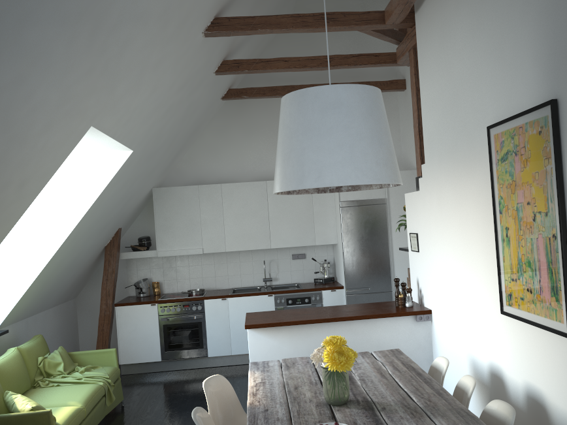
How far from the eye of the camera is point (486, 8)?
3598mm

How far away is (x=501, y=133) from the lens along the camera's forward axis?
3.42 meters

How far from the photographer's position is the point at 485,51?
3.65 m

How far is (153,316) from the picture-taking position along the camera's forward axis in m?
7.35

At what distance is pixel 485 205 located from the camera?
3811mm

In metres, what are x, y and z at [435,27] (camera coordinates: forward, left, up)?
(4.58, -1.20, 1.47)

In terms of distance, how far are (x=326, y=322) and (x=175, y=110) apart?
2.69 m

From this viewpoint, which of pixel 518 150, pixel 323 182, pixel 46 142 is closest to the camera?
pixel 323 182

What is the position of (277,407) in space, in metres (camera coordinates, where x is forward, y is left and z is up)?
(3.16, 0.03, -1.07)

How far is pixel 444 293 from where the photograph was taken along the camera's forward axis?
4770 mm

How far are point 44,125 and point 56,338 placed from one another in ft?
14.5

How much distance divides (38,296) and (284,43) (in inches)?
184

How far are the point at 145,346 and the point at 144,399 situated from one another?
3.84 ft

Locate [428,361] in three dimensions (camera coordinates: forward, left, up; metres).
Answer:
(5.20, -1.32, -1.35)

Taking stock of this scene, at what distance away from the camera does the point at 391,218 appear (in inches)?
296

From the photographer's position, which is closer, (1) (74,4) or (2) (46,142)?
(1) (74,4)

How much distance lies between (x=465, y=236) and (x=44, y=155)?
2.97 m

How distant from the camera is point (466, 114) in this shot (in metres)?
4.03

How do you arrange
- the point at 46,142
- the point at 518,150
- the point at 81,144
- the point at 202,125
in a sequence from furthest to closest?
the point at 202,125, the point at 81,144, the point at 46,142, the point at 518,150

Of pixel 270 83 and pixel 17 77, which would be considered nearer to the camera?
pixel 17 77

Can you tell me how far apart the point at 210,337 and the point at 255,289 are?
1.04m

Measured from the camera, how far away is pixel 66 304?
762 cm

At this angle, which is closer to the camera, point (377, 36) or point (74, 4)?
point (74, 4)
